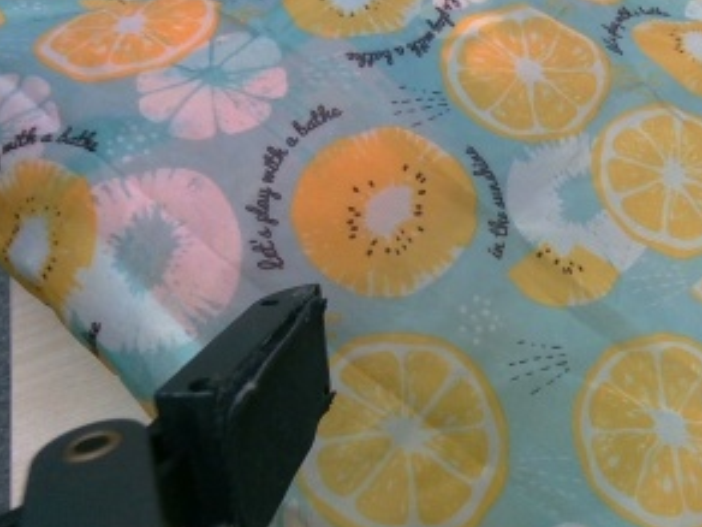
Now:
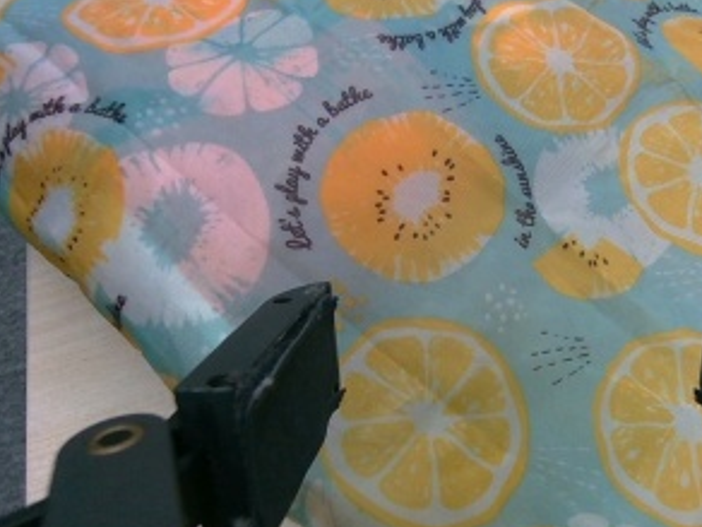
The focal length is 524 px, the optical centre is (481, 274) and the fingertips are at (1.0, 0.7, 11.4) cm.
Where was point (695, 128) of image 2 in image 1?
[668, 131]
